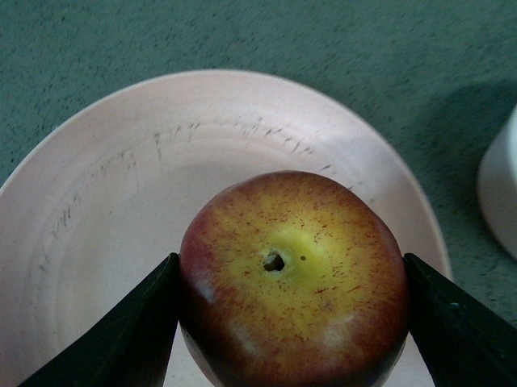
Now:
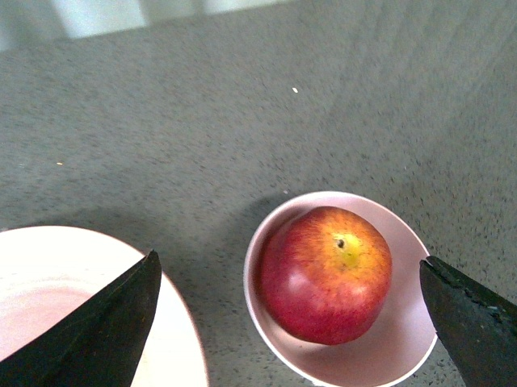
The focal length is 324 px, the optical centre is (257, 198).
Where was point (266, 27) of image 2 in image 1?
out of view
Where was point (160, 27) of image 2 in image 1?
out of view
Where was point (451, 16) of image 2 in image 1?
out of view
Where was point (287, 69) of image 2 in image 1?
out of view
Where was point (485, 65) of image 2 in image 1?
out of view
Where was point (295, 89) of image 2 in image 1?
out of view
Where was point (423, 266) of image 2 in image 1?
on the gripper
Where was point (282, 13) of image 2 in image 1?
out of view
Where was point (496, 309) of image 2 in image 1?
on the gripper
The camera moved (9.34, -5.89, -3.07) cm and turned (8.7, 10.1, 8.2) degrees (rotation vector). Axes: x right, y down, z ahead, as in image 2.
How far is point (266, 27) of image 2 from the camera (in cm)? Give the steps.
Match in image 1: out of view, so can't triangulate
Depth by eye ≈ 41.1 cm
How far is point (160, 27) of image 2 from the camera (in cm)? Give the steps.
Match in image 1: out of view, so can't triangulate
Depth by eye ≈ 39.8 cm
